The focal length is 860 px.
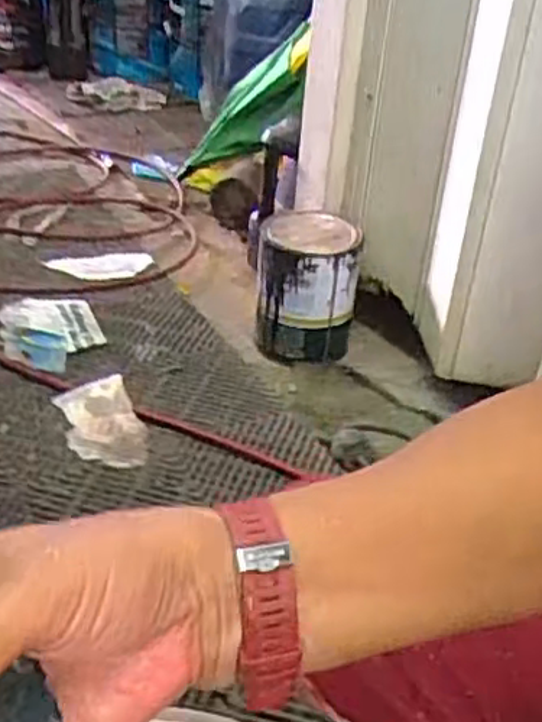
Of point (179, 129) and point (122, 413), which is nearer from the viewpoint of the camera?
point (122, 413)

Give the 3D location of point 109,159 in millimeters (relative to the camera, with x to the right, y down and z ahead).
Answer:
(-376, -467, 2048)

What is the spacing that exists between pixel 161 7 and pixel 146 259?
1.08m

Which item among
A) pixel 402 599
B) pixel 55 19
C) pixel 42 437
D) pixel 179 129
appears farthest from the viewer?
pixel 55 19

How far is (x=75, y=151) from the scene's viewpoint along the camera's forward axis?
2.06 m

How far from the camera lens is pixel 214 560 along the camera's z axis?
0.31 metres

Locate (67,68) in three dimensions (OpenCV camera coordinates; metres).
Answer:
(-0.572, -0.820, 2.488)

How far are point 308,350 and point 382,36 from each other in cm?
48.8

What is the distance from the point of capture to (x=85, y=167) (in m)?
1.98

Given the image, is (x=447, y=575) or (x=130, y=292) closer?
(x=447, y=575)

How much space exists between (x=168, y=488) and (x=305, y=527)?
0.81 meters

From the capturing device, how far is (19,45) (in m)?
2.54

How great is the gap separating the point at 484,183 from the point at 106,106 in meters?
1.49

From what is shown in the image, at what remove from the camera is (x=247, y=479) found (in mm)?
1158

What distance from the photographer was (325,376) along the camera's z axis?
1370 millimetres

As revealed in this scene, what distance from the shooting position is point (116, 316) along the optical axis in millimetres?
1468

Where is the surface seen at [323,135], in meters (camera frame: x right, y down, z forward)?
(0.086, -0.369, 1.425)

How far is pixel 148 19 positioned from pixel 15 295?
49.45 inches

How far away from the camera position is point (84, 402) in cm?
123.1

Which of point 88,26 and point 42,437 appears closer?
point 42,437

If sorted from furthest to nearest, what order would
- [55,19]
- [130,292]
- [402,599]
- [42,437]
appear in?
[55,19] → [130,292] → [42,437] → [402,599]

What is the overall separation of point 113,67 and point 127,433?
1.61 metres

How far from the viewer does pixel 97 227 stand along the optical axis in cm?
171.9
